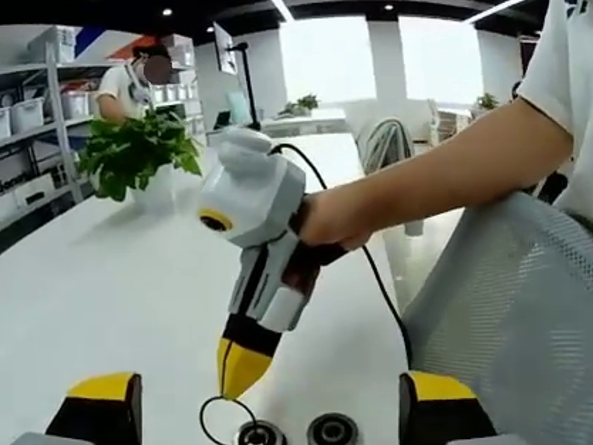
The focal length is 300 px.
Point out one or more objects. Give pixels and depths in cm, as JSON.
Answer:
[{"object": "metal wheel", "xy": [259, 444], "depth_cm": 19.0}]

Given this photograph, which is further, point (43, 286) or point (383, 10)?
point (383, 10)

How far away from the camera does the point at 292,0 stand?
4.14 metres

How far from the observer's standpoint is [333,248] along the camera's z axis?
25.2cm

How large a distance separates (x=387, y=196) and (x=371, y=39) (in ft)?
19.57

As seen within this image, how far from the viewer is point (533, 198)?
20.5 centimetres

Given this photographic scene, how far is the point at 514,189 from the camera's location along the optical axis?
23.3 centimetres

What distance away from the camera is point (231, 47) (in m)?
1.92

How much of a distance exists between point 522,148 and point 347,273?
0.30 meters

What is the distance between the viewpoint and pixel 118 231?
2.314ft

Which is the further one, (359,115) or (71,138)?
(359,115)

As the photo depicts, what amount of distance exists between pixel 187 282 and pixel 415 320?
345mm

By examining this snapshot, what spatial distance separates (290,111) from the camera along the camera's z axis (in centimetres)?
473.9

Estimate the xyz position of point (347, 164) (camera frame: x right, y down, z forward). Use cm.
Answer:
(18.7, -21.4, 108.1)

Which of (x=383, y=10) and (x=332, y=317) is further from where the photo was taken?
(x=383, y=10)

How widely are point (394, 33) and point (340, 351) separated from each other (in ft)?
20.26

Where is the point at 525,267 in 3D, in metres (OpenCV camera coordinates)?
(0.194, 0.035, 0.198)

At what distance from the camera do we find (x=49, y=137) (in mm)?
2046
